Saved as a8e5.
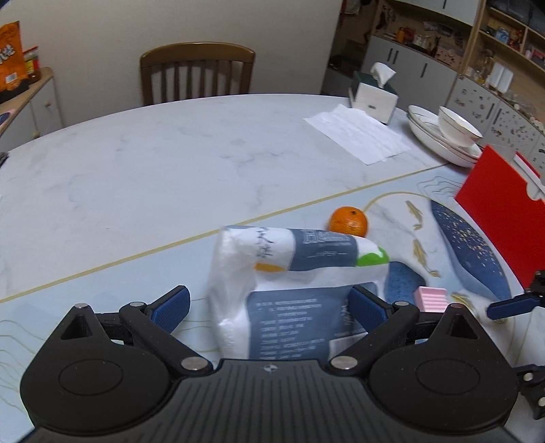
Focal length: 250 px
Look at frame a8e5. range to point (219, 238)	11.9cm
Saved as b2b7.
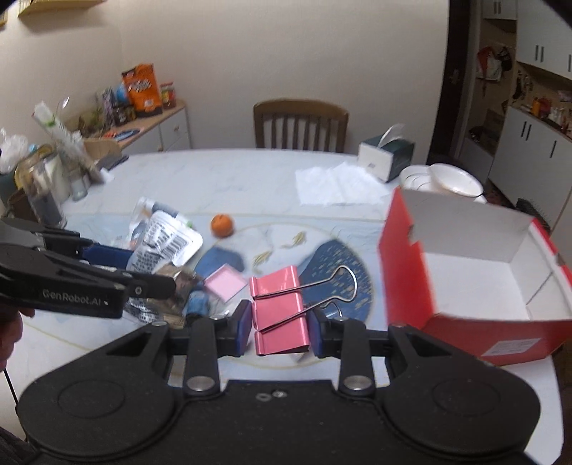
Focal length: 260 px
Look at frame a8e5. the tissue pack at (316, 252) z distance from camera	13.4cm
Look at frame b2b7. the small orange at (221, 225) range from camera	40.6cm
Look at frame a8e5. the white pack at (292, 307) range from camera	13.6cm
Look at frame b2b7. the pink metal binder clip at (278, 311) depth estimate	13.9cm
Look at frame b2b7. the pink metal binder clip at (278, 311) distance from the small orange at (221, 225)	28.9cm
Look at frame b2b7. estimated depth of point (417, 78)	98.6cm
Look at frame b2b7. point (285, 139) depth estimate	127.2cm
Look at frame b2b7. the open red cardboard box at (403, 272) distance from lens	26.9cm
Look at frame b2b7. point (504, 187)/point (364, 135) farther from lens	Point (504, 187)
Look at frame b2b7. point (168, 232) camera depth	20.3cm
